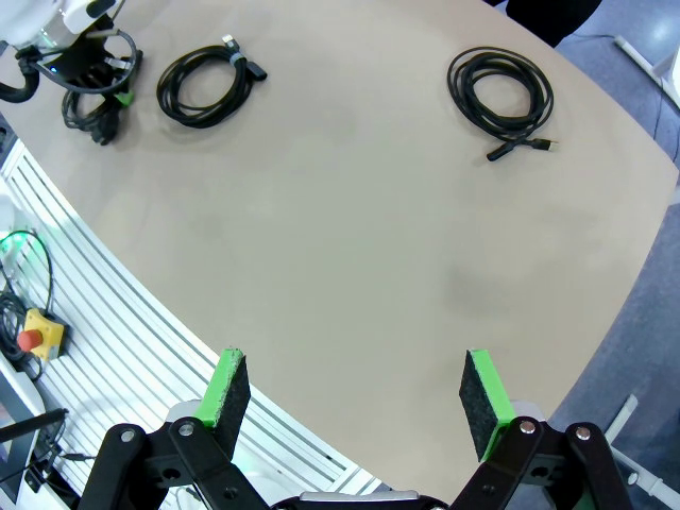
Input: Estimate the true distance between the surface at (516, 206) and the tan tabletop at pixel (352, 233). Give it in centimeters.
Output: Approximately 19.6 centimeters
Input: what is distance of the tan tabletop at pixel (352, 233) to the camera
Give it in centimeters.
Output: Approximately 43.0 centimeters
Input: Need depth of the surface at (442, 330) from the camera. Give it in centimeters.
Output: Approximately 41.6 centimeters
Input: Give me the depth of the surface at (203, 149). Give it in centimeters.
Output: Approximately 45.0 centimeters
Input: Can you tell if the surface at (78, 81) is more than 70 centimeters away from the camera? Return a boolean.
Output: False
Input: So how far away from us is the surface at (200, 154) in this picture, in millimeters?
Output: Approximately 449 millimeters
